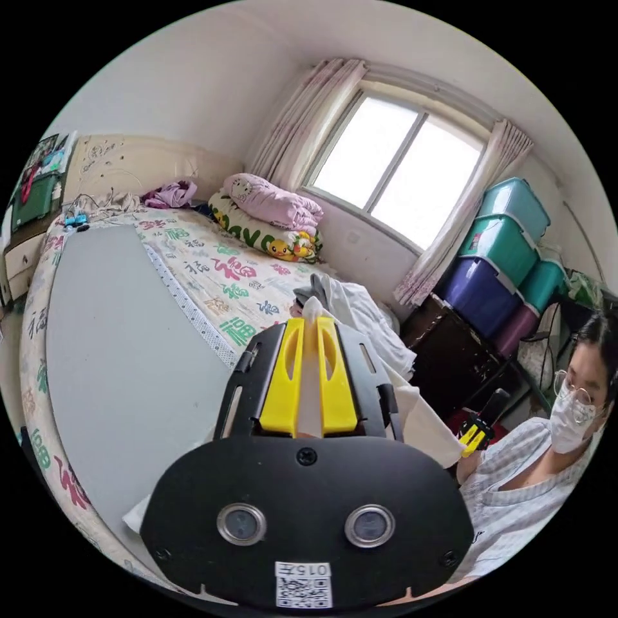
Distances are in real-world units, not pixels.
Operator: Between the point at (266, 177) and the point at (454, 429), what's the distance?
Robot: about 2.632 meters
Operator: Find the distance between the point at (356, 266) and the camera.
Robot: about 1.582 meters
Operator: Range to the point at (271, 315)?
Robot: about 0.666 meters
Operator: Find the distance between the point at (185, 175) and the camera.
Robot: about 1.173 meters
Operator: The point at (454, 429) — depth?
Robot: about 0.751 meters
